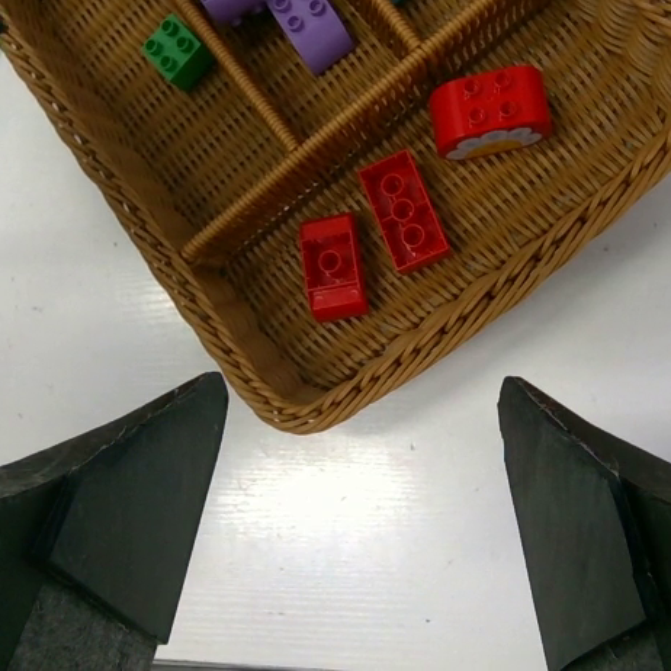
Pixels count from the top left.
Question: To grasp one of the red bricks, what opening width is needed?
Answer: 3.3 centimetres

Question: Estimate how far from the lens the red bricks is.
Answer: 32.9 centimetres

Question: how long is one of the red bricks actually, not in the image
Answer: 6.5 centimetres

